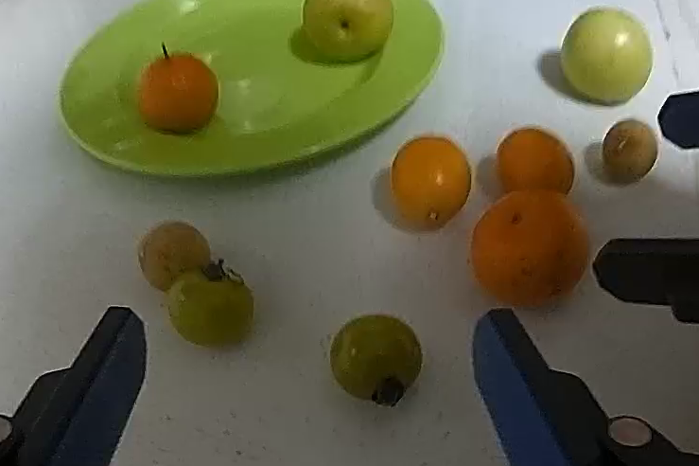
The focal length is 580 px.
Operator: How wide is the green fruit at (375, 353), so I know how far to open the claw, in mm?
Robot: Width-wise, the green fruit at (375, 353) comes in at 28 mm.
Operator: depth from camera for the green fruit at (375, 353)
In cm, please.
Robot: The z-distance from the camera to the green fruit at (375, 353) is 17 cm.
